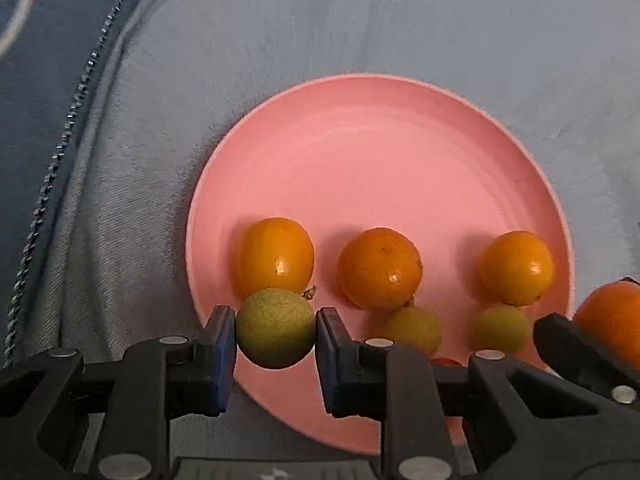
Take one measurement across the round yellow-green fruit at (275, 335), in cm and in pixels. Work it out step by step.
Actual size: about 2.2 cm
Edges: (275, 288), (275, 368)
Apparent size = 368 - 288 = 80 px
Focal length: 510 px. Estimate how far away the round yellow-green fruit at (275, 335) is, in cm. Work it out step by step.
Depth = focal length * actual size / apparent size = 510 * 2.2 / 80 = 14.0 cm
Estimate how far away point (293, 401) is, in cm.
21.2
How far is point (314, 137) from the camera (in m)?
0.276
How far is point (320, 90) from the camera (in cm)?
27.6
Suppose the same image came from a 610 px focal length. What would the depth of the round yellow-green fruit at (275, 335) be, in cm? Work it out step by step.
Depth = focal length * actual size / apparent size = 610 * 2.2 / 80 = 16.8 cm
